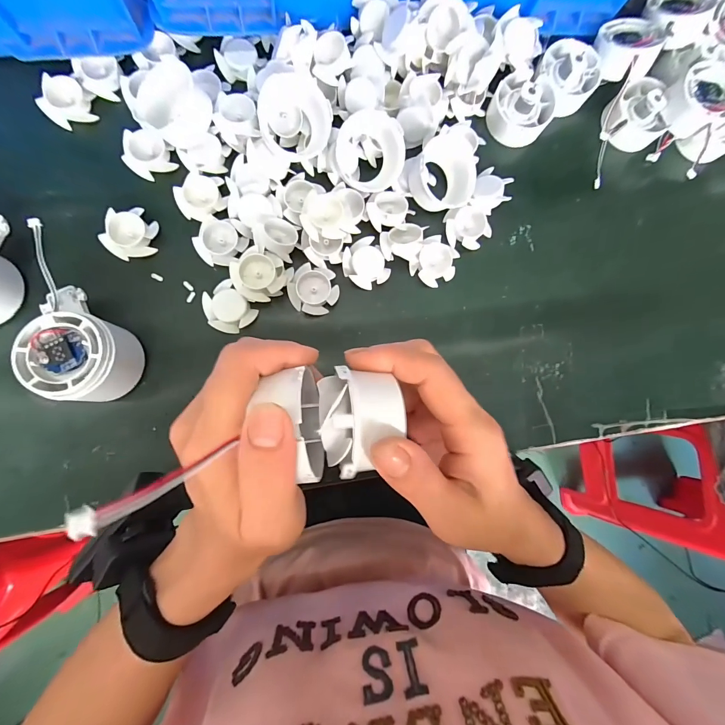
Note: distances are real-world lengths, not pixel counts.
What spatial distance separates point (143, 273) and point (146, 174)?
0.082 m

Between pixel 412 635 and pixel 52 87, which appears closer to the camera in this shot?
pixel 412 635

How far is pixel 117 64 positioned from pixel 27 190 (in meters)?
0.127

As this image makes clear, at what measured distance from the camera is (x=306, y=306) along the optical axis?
0.289 metres

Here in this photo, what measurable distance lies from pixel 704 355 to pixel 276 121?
0.438 m

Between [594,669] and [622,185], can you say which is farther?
[622,185]

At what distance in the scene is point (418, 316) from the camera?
0.985 feet

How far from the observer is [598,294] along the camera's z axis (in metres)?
0.323

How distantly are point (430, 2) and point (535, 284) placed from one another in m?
0.240

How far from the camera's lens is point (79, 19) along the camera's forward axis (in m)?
0.265

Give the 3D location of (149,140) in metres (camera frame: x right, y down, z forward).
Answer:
(-0.175, -0.182, 0.284)

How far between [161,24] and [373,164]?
0.196 meters

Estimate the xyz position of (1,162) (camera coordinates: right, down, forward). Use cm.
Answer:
(-28.3, -15.7, 27.2)

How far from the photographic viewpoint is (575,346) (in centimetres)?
30.9

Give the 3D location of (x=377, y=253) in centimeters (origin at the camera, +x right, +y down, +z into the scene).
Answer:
(1.2, -9.2, 29.4)

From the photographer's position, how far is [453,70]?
290mm

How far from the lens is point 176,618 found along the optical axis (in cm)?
18.0

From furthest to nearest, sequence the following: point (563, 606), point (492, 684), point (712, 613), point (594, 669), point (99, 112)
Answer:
point (712, 613)
point (99, 112)
point (563, 606)
point (594, 669)
point (492, 684)

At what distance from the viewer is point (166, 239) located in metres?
0.289

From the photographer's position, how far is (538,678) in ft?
0.582

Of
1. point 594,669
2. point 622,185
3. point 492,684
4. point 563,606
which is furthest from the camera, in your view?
point 622,185

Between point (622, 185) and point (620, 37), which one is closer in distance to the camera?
point (620, 37)

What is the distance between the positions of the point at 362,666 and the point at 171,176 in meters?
0.380
